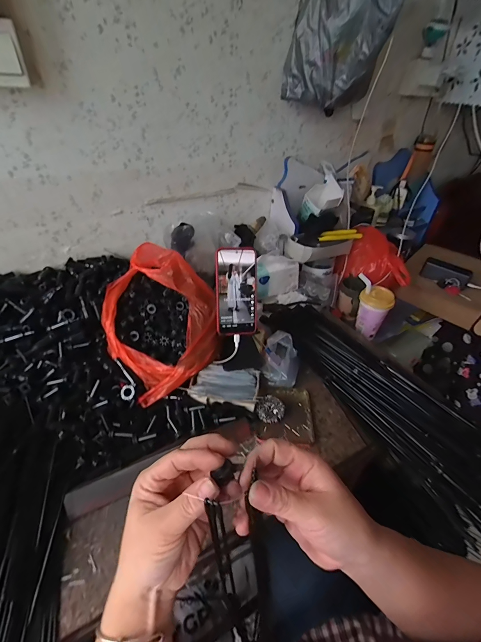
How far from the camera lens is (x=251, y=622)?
0.93 m

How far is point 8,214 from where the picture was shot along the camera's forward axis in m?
0.64

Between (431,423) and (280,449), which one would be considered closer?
(280,449)

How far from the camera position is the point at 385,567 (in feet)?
0.75

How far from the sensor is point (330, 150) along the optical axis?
98.3 cm

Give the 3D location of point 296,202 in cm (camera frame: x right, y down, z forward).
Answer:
(18.1, -38.3, 97.9)

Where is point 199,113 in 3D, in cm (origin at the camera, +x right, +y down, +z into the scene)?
(-9.8, -49.1, 71.9)

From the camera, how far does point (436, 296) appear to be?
91.3 centimetres

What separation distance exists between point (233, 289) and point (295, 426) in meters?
0.28

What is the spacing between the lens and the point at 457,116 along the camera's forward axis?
3.473ft

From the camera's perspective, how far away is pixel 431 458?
1.572ft

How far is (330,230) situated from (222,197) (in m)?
0.34

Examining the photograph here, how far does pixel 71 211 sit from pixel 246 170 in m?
0.47

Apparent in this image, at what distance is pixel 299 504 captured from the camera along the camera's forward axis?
8.82 inches

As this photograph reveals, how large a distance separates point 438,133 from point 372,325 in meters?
0.88

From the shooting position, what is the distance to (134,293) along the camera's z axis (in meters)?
0.63

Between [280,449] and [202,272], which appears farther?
[202,272]

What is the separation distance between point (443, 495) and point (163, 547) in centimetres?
44.1

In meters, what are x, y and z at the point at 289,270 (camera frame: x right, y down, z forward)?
(0.131, -0.135, 0.817)

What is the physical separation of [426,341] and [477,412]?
1.563ft

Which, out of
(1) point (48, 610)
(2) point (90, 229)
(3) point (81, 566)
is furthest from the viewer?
(2) point (90, 229)

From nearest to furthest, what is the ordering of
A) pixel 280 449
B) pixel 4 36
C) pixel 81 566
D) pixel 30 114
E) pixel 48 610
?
pixel 280 449, pixel 48 610, pixel 81 566, pixel 4 36, pixel 30 114

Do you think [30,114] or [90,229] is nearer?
[30,114]
